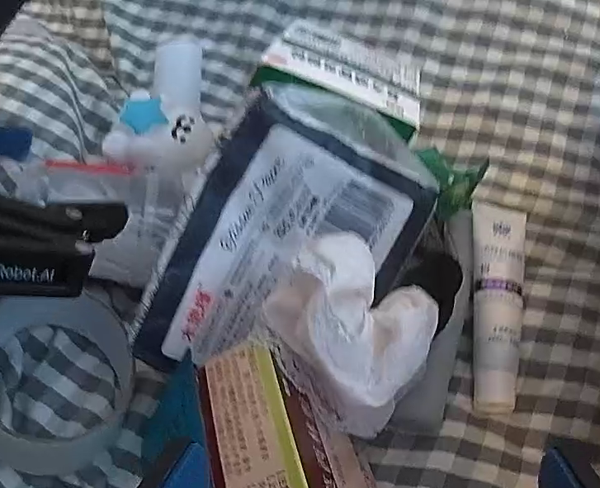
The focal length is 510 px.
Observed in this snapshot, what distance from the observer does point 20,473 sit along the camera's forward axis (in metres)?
0.19

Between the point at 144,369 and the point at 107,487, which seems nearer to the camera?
the point at 107,487

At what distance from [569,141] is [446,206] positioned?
0.11 meters

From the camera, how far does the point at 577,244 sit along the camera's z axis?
268 millimetres

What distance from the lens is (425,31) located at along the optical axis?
32.9 centimetres

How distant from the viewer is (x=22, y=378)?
0.725ft

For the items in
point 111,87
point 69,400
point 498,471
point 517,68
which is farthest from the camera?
point 111,87

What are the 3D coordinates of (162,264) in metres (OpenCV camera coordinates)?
(-0.055, 0.007, 0.199)

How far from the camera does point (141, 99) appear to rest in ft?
0.93

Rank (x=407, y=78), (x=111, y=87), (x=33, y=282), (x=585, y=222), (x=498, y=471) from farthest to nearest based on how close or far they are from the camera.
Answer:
(x=111, y=87) > (x=585, y=222) > (x=407, y=78) > (x=498, y=471) > (x=33, y=282)

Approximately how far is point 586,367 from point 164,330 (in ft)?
0.65

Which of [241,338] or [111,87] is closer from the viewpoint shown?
[241,338]

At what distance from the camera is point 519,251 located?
25.2 cm

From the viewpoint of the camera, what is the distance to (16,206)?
165 millimetres

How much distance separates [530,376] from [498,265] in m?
0.06

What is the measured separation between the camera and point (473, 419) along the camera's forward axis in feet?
0.68

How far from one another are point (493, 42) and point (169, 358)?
286 millimetres

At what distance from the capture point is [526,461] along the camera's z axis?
19.0cm

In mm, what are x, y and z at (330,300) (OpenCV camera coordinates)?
(9, 17, 156)

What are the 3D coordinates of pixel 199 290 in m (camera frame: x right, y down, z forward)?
(-0.041, 0.018, 0.203)

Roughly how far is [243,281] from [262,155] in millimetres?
51

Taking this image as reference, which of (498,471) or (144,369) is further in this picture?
(144,369)

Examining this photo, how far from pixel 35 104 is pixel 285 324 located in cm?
25.3
